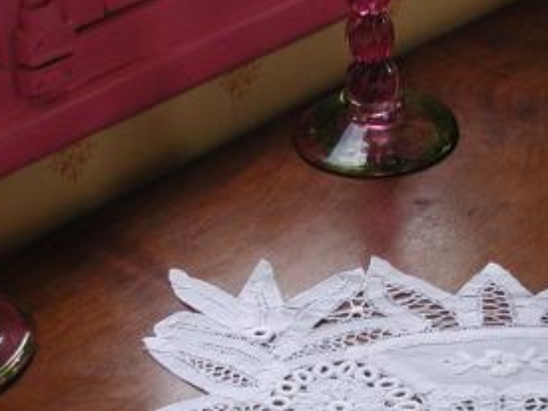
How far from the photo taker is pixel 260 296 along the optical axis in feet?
3.72

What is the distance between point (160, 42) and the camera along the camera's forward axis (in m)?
1.29

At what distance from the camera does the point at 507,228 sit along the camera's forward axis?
3.95 feet

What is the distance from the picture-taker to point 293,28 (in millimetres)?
1390

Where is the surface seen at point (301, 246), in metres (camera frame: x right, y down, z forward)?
(0.02, 0.03, 1.20)

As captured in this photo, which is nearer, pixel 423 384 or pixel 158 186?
pixel 423 384

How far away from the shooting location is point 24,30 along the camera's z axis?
118 cm

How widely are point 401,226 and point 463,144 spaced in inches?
5.7

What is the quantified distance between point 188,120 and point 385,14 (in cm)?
19

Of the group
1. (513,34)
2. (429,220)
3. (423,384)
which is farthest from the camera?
(513,34)

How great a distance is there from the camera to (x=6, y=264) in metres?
1.21

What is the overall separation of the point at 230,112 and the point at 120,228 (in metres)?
0.18

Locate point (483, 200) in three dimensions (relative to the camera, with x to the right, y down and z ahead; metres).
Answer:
(0.17, 0.00, 1.24)

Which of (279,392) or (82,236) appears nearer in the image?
(279,392)

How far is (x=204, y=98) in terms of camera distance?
135 cm

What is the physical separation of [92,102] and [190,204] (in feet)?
0.37

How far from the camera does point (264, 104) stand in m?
1.40

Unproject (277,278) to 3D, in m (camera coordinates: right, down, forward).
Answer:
(0.00, 0.05, 1.16)

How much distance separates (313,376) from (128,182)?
334 mm

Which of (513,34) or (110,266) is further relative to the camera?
(513,34)

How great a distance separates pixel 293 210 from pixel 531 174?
0.20 m

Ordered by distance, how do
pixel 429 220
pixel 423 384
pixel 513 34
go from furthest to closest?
pixel 513 34
pixel 429 220
pixel 423 384

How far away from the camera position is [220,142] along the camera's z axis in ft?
4.49
